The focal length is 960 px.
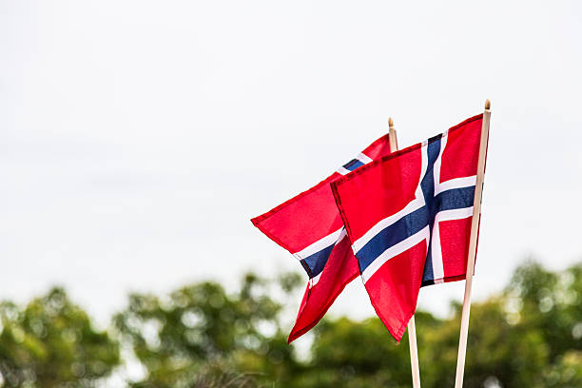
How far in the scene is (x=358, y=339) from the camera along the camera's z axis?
160 feet

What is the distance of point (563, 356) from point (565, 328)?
173cm

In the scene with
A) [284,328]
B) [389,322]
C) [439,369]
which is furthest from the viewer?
[284,328]

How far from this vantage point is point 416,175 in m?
7.89

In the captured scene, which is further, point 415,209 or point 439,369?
point 439,369

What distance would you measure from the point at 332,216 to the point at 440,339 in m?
37.7

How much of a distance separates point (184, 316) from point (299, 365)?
9.06 m

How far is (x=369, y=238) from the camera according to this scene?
25.6ft

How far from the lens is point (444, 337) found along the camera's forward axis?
4519 cm

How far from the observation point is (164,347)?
179 ft

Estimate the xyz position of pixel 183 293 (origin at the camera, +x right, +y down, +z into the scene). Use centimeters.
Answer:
(-641, 590, 5675)

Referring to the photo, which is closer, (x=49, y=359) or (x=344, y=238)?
(x=344, y=238)

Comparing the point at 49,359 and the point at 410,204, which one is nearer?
the point at 410,204

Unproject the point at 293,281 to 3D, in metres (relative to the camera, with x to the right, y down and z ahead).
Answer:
(0.14, 5.22, 56.78)

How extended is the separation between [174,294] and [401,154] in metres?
50.1

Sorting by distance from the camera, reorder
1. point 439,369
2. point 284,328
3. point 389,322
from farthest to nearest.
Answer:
point 284,328 → point 439,369 → point 389,322

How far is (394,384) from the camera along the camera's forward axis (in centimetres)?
4800

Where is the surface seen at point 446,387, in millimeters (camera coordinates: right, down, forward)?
(7273, 9052, 44719)

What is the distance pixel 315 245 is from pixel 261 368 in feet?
130

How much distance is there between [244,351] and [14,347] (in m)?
11.9

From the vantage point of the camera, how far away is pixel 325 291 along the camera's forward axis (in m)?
8.25

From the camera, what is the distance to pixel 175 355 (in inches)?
2119

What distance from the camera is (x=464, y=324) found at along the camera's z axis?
24.0 feet
